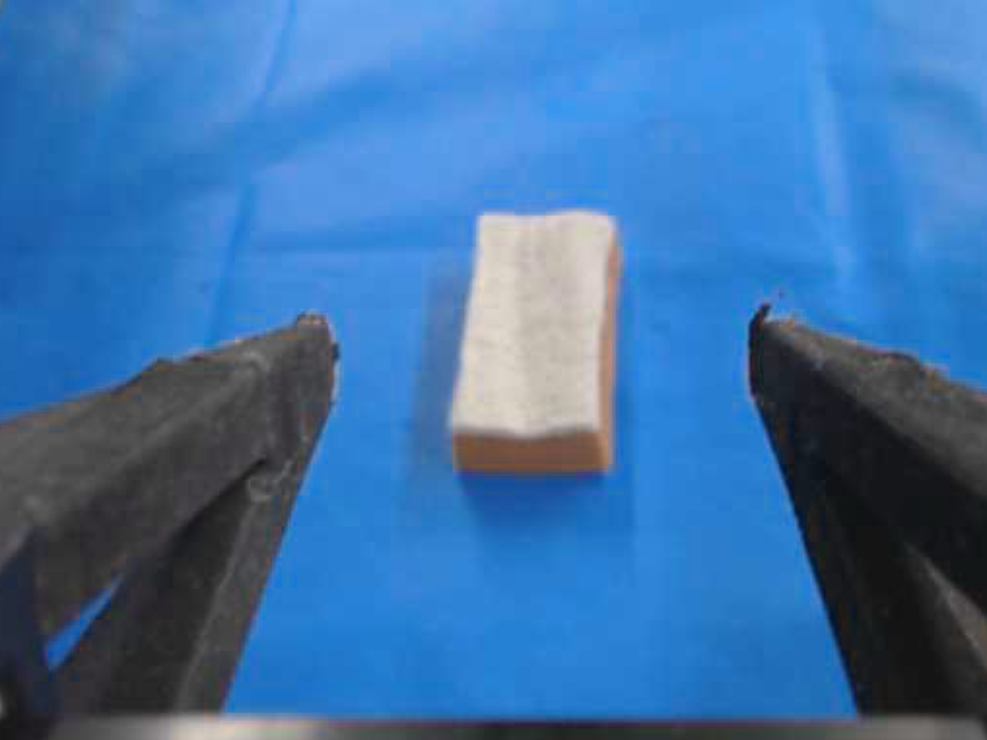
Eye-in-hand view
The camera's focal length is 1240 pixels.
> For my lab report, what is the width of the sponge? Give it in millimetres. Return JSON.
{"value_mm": 57}
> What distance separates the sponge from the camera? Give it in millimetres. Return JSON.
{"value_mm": 455}
